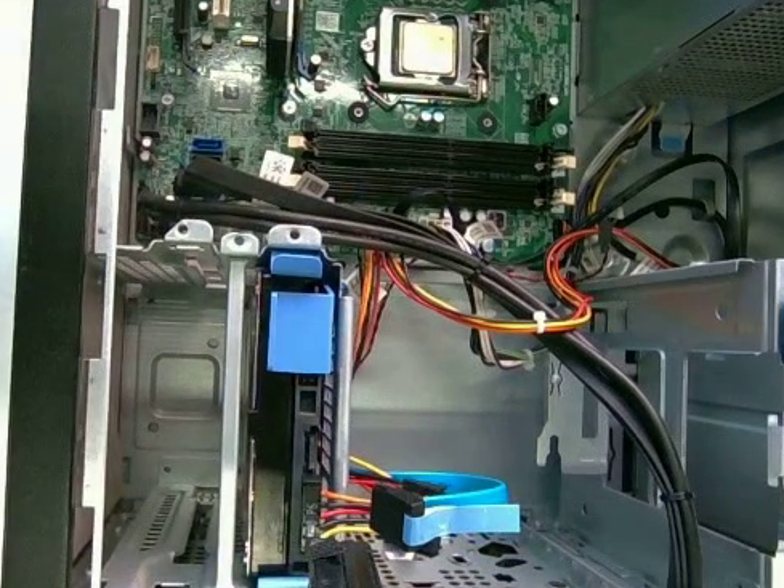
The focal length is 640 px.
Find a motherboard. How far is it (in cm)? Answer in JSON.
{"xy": [379, 60], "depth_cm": 35.1}
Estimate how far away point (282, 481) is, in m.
0.21
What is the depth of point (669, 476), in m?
0.24
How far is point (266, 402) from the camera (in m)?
0.21
